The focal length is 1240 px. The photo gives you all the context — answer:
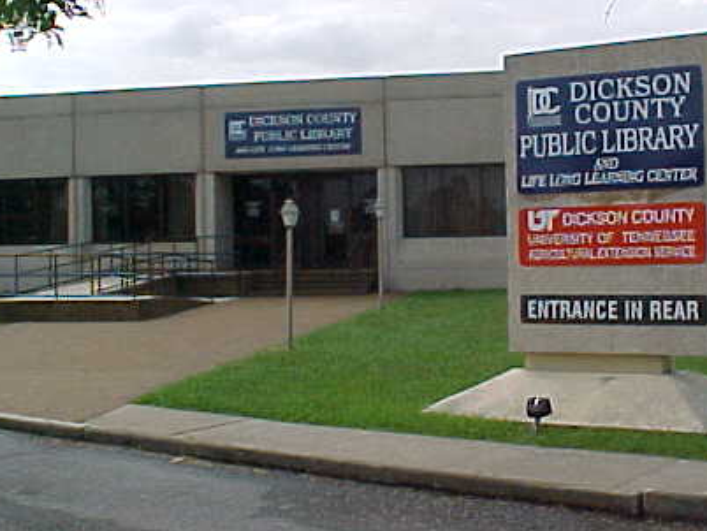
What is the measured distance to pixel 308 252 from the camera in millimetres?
33022

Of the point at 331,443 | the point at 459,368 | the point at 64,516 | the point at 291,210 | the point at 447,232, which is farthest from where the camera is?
the point at 447,232

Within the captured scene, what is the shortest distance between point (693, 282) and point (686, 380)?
95 centimetres

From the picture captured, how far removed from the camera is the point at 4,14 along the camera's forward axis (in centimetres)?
567

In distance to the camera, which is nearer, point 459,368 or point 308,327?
point 459,368

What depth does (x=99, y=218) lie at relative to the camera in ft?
112

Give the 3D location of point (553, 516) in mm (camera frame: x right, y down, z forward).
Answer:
(1373, 1725, 8489)

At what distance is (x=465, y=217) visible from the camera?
31471mm

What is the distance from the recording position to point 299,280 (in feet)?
103

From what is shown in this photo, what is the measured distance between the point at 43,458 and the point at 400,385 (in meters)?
4.31

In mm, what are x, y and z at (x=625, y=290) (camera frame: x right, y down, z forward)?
(2593, 244, 11749)

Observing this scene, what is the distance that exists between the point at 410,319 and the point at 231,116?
1176cm

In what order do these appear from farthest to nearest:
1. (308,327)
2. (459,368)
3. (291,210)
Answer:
(308,327) > (291,210) > (459,368)

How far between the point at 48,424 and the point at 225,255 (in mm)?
20050

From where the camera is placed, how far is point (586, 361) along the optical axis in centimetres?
1216

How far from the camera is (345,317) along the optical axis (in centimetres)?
2415

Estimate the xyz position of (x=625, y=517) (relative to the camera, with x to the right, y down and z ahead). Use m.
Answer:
(1.84, 1.71, 8.35)

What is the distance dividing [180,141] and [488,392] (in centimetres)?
2214

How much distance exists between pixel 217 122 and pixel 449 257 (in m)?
7.14

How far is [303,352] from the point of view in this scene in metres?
18.2

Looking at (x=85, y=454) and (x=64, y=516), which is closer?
(x=64, y=516)

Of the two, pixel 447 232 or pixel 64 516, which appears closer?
pixel 64 516

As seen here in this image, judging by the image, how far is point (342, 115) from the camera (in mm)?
32055
